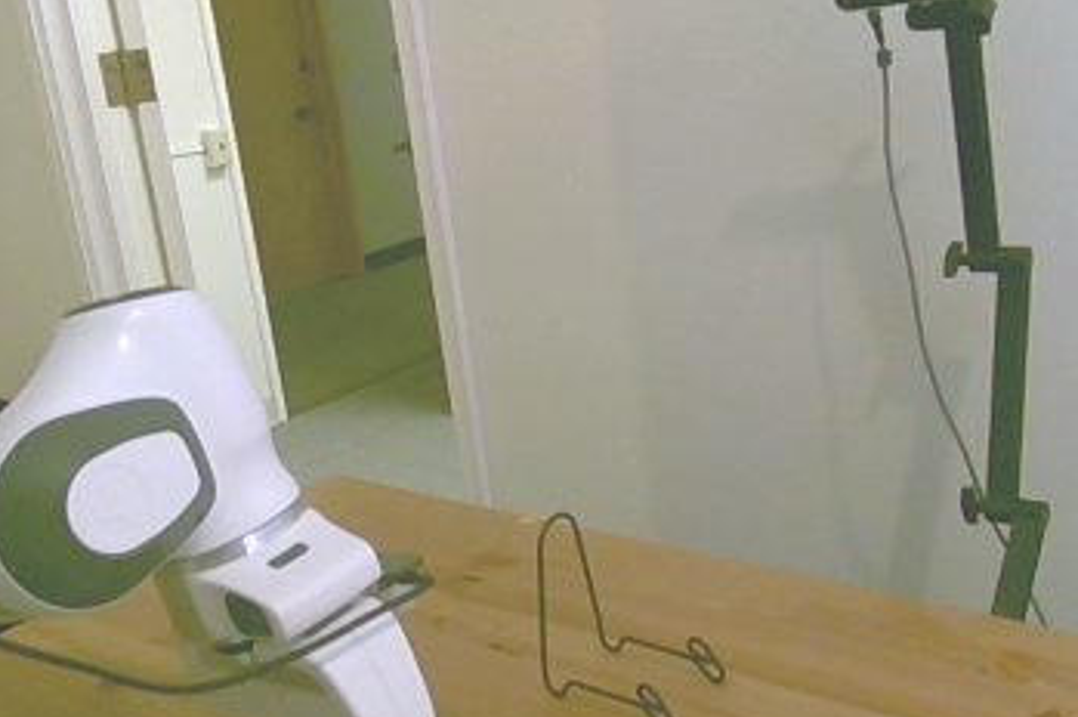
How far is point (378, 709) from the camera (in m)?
0.584
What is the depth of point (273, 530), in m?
0.618
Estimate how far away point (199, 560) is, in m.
0.606
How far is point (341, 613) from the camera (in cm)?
59.8
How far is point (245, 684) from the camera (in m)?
0.671
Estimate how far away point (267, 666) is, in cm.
64.6
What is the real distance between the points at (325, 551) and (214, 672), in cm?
14.5
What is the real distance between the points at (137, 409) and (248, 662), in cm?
17.8
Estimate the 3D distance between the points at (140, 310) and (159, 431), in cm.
6.7
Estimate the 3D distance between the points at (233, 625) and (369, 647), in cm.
7.1
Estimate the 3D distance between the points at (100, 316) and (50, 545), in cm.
12.1
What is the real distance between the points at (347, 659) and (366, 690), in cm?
1.7
